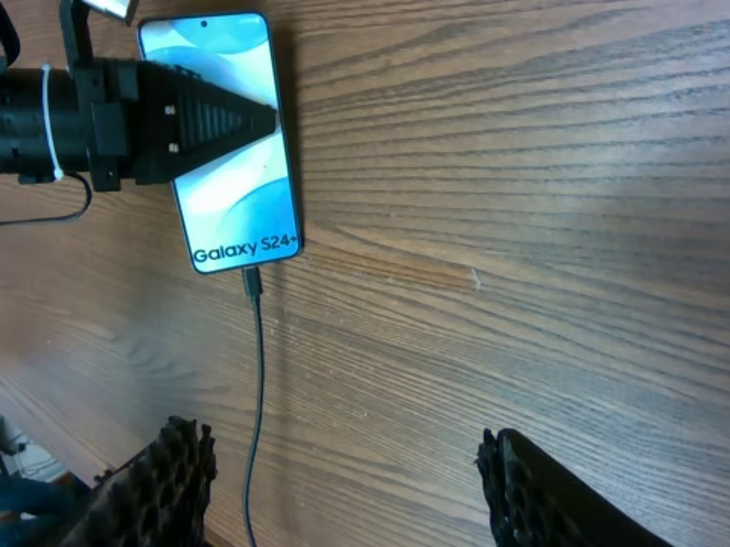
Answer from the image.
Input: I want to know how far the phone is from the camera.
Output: It's about 12.6 inches away.
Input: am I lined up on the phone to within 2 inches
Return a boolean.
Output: false
